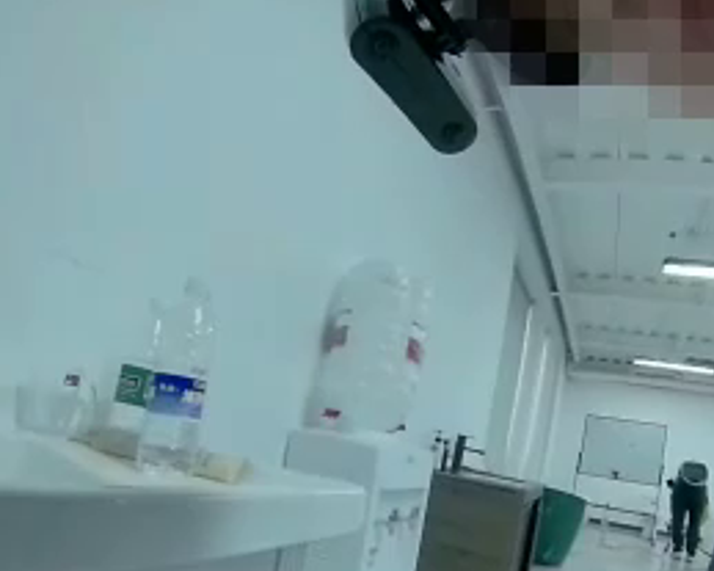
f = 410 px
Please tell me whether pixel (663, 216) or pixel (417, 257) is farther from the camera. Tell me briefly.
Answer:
That would be pixel (663, 216).
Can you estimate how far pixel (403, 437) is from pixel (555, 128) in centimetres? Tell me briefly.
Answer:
About 243 cm, straight-line.
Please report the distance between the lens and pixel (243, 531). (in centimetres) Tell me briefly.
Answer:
Estimated at 28 cm.
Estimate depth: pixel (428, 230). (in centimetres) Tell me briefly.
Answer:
It's roughly 176 cm from the lens.
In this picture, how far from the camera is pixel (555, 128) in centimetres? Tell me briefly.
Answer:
The camera is 262 cm from pixel (555, 128).
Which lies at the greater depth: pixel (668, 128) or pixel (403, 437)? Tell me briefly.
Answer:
Pixel (668, 128) is further.
